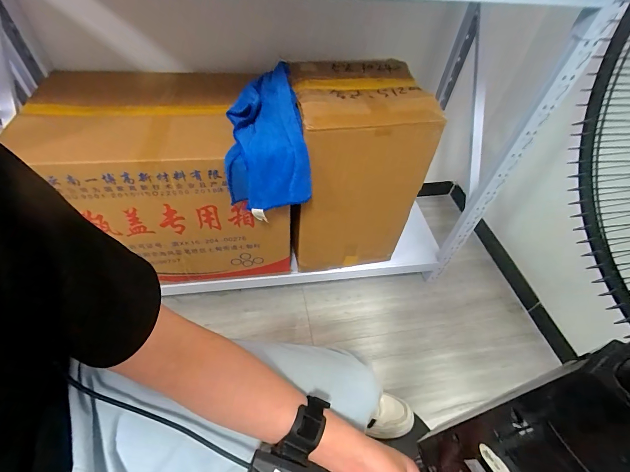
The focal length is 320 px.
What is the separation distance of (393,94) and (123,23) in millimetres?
695

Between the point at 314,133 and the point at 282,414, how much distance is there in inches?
19.47

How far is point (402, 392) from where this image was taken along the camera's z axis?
94.6 centimetres

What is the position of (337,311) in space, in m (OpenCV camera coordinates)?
(0.080, 0.264, 1.113)

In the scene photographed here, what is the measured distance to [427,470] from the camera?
396 mm

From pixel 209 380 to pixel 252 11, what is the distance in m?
0.748

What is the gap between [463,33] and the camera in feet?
2.790

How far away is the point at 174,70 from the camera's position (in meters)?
0.907

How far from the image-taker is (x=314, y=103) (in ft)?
2.188

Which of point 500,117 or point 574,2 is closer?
point 574,2

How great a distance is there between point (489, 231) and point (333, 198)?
2.310 ft

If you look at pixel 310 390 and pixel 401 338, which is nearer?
pixel 310 390

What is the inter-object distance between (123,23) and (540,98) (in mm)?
984

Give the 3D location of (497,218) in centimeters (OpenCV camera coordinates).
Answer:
(64.8, -6.3, 112.7)

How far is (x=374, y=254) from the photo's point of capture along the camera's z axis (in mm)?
1011

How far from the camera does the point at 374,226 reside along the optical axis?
900 mm

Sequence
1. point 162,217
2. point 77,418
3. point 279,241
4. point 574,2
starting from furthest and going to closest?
1. point 279,241
2. point 162,217
3. point 574,2
4. point 77,418

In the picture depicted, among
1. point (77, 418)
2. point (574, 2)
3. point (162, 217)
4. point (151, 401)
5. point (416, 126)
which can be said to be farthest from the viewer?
point (162, 217)

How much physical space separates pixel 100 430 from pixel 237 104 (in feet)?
2.156

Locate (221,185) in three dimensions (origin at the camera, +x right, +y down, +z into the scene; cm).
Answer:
(-20.7, -11.3, 70.3)

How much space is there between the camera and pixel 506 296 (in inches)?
47.12

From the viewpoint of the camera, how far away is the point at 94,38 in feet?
2.710

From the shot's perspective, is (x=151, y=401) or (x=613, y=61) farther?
(x=151, y=401)
